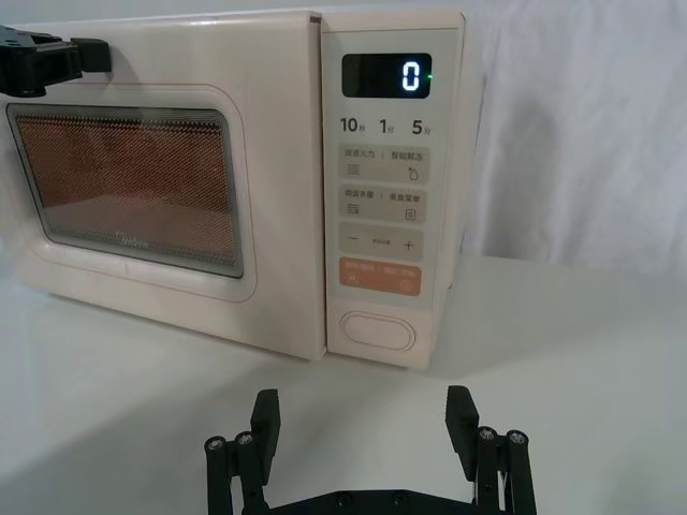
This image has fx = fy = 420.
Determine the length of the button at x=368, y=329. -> 2.2in
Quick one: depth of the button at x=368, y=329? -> 12.5in
